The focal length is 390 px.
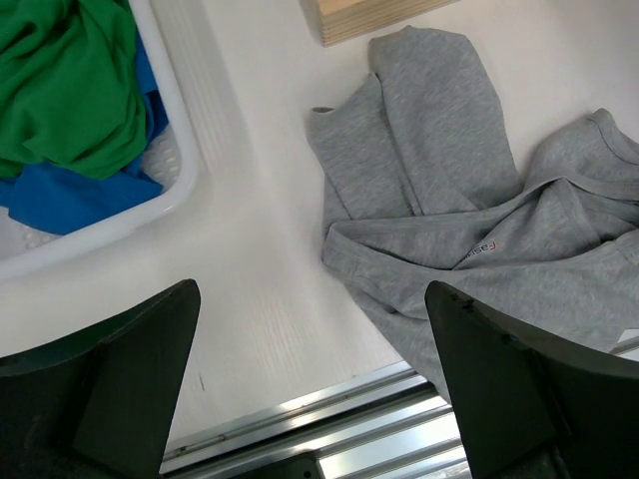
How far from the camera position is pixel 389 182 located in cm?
36.2

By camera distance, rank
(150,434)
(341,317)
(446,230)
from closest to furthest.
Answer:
(150,434) < (446,230) < (341,317)

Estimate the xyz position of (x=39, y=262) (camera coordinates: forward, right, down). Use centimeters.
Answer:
(27.4, -20.0, 1.4)

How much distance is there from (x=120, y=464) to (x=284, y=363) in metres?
0.274

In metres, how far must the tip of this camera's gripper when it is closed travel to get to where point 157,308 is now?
0.059

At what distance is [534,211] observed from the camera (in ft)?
1.057

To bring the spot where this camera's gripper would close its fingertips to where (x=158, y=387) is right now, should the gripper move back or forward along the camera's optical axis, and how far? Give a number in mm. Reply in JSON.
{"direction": "back", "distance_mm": 37}

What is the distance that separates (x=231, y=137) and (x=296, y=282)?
0.509ft

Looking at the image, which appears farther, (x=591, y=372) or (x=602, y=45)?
(x=602, y=45)

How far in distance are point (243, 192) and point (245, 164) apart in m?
0.027

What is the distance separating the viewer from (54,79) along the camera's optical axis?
0.948ft

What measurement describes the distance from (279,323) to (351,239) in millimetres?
103

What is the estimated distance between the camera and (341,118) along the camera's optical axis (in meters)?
0.365

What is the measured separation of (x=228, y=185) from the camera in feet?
1.230

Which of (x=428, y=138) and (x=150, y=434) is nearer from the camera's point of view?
(x=150, y=434)

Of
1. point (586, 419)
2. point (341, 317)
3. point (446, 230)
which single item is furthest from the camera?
point (341, 317)

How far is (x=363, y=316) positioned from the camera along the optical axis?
0.359 metres

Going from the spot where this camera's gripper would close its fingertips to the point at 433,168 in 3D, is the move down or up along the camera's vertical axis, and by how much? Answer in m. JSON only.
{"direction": "up", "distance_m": 0.084}

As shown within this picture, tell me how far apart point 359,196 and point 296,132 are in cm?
8.8

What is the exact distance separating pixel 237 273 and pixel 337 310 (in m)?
0.101

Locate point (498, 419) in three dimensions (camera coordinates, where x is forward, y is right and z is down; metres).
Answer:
(0.095, 0.044, 0.044)

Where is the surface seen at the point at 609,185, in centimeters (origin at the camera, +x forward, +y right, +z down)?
(33.4, 25.1, -5.0)

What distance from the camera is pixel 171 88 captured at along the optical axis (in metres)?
0.278

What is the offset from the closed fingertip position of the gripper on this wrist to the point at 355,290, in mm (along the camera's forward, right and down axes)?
(208, 34, 24)

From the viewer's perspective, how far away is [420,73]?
1.124 feet

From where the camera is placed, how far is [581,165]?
0.348 m

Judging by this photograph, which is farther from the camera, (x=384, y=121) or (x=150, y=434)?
(x=384, y=121)
